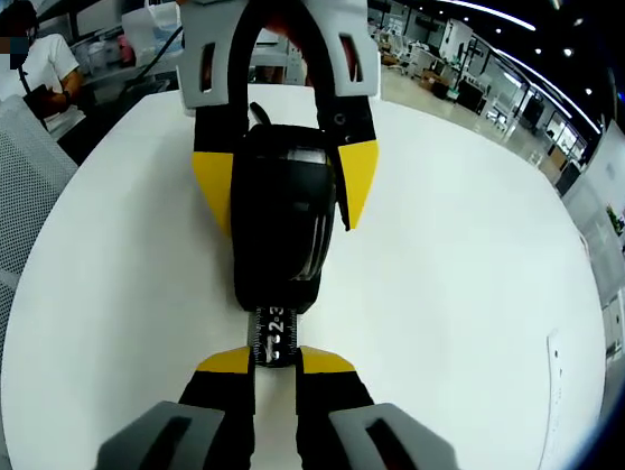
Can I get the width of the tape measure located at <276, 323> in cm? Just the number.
2.2

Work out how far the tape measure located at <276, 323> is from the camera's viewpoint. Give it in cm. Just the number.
11.9

